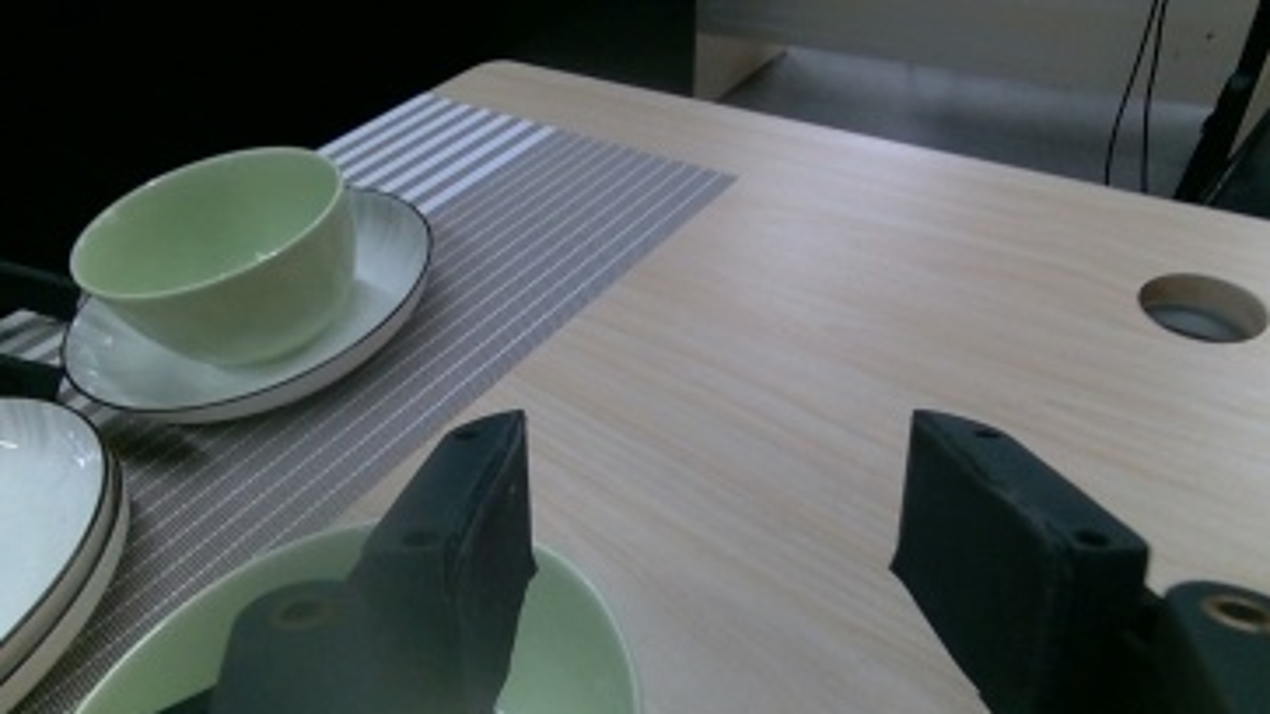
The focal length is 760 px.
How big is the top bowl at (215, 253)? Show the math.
Real size ~ 11.6 cm
Opposite edges: (81, 286), (352, 237)
Size in the image = sqrt((352 - 81)**2 + (286 - 237)**2) = 275 px
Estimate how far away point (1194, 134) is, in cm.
128.8
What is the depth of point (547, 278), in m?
0.408
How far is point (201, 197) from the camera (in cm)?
38.6
